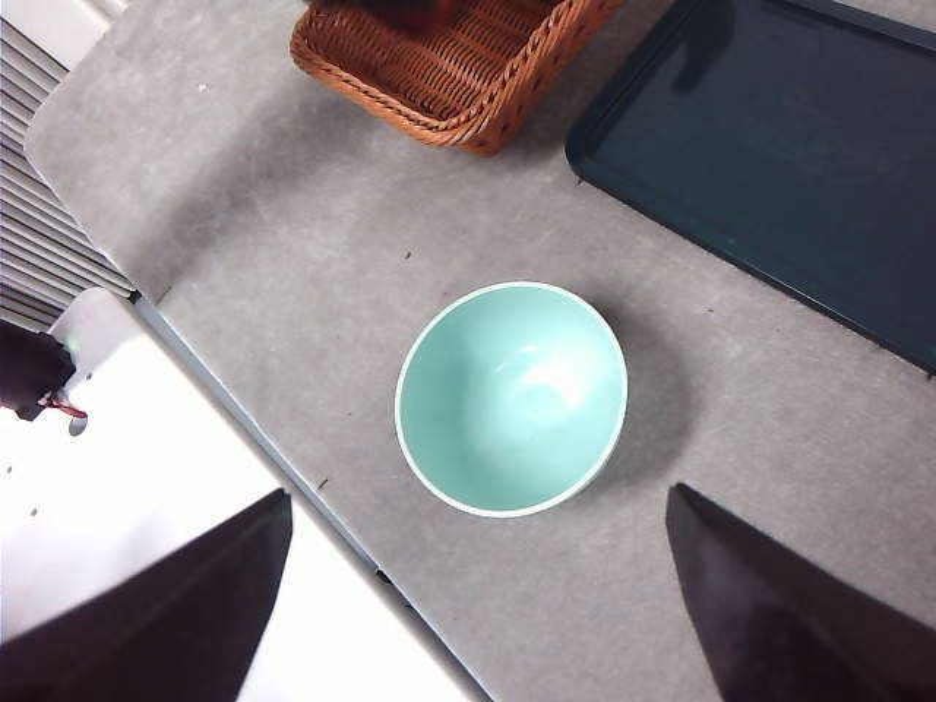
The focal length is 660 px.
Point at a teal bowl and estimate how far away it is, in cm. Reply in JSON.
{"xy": [512, 388], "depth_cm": 37.6}
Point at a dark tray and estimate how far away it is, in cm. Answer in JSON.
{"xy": [765, 125], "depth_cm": 37.4}
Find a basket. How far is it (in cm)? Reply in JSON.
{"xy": [459, 87], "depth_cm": 46.1}
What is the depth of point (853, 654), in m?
0.071
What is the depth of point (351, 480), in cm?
40.1
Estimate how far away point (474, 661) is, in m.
0.340
